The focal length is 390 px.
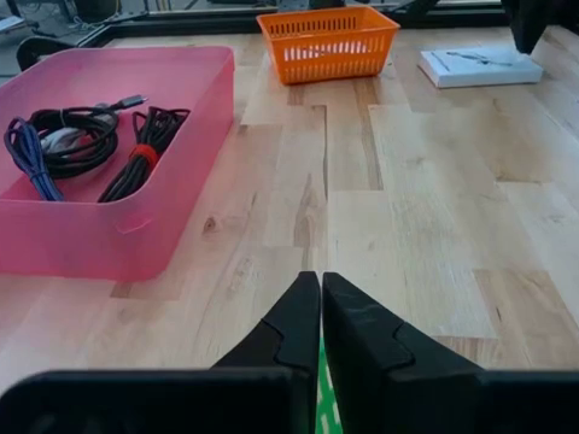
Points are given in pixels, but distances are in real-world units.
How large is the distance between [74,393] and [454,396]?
0.120 ft

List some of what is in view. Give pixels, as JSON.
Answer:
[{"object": "black coiled cable", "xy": [76, 127]}, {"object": "purple cable", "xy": [25, 153]}, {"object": "pink bin", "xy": [64, 229]}]

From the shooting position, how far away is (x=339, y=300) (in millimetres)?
87

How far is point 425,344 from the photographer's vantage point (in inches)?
2.61

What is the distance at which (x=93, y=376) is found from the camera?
35 mm

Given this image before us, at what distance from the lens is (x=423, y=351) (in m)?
0.064

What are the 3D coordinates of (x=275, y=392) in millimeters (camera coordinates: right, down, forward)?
(-1, 16, 35)

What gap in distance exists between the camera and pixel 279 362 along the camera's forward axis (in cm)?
6.0

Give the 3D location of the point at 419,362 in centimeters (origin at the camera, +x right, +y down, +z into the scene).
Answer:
(2.0, 2.2, 6.0)

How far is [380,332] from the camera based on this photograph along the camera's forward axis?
0.071 meters

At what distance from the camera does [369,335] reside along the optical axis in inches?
2.75

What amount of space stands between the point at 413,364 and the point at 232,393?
1.36 inches

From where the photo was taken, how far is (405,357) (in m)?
0.061

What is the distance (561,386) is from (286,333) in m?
0.043
